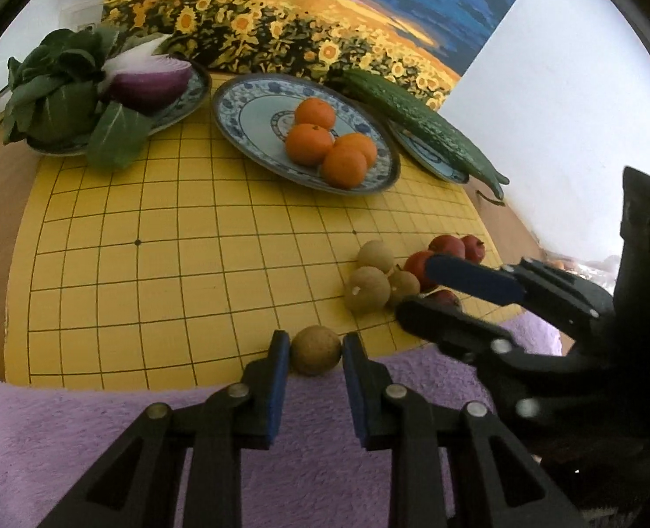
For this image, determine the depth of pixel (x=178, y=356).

10.5 centimetres

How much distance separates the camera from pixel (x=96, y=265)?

10.2 centimetres

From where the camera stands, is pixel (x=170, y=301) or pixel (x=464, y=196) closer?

pixel (x=170, y=301)

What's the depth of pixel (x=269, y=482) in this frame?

8.9 centimetres

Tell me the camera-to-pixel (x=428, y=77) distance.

30.8 centimetres

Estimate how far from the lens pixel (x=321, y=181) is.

18.5 centimetres

